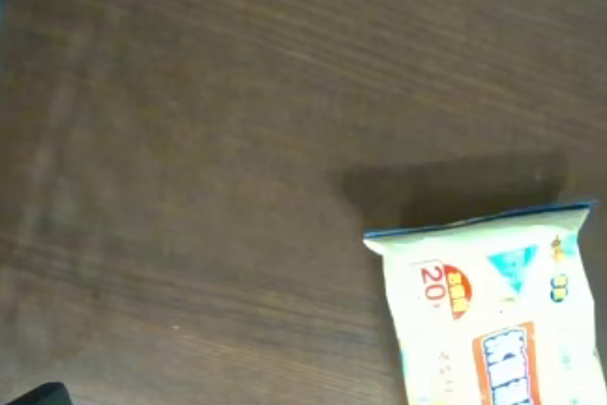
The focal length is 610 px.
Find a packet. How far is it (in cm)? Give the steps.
Pixel: (488, 291)
Edges: (410, 392), (599, 365)
Size in the image = sqrt((599 - 410)^2 + (392 - 365)^2) = 191 px
Actual size ≈ 11.0 cm
Depth = focal length * actual size / size in the image = 610 * 11.0 / 191 = 35.1 cm
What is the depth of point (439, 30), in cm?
37.6
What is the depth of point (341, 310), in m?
0.376
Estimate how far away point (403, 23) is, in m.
0.374
